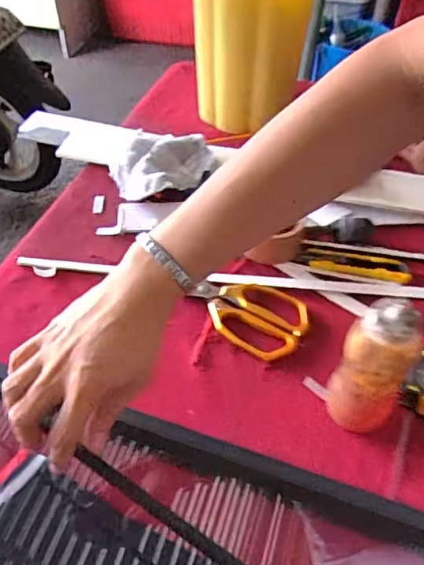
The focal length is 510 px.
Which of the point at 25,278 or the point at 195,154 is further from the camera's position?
the point at 195,154

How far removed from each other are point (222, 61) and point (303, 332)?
52.3 cm

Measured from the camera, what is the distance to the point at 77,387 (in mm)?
347

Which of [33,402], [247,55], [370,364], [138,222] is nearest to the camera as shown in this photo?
[33,402]

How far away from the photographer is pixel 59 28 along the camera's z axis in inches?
101.20

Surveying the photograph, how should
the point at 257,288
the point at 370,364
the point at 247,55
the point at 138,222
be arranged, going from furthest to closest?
the point at 247,55 > the point at 138,222 > the point at 257,288 > the point at 370,364

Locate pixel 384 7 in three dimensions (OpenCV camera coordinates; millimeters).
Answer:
(732, -1164, 2236)

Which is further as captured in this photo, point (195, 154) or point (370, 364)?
point (195, 154)

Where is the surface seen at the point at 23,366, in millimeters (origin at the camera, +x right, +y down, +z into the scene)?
(-137, 61, 365)

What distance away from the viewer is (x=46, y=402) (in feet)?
1.179

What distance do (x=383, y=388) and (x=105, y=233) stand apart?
0.434 m

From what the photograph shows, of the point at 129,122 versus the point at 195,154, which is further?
the point at 129,122

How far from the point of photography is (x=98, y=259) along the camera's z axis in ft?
2.246

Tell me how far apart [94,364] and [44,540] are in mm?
276

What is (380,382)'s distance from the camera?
1.483 feet

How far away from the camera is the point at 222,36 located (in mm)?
819

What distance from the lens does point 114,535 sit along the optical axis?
519 millimetres

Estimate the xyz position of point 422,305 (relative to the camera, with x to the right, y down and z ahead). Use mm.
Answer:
(260, 30, 639)

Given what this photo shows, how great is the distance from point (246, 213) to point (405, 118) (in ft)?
0.395

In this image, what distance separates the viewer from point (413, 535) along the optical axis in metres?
0.435

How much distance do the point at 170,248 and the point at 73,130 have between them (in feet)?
1.959

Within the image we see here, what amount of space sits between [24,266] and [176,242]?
37.6 centimetres

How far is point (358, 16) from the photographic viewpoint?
7.524ft
